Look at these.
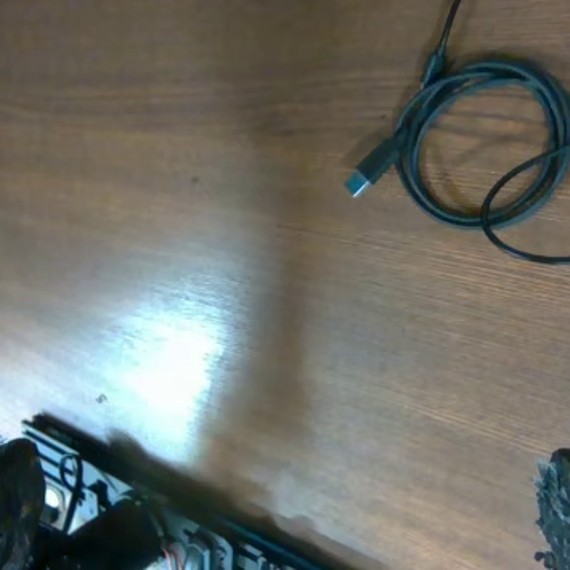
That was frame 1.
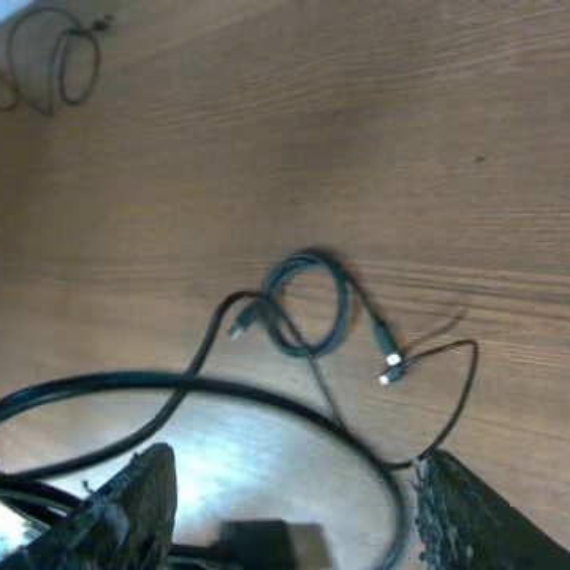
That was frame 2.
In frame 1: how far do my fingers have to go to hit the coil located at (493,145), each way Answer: right by 106 mm, up by 21 mm and forward by 218 mm
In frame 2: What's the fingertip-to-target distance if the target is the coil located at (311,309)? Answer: 342 mm
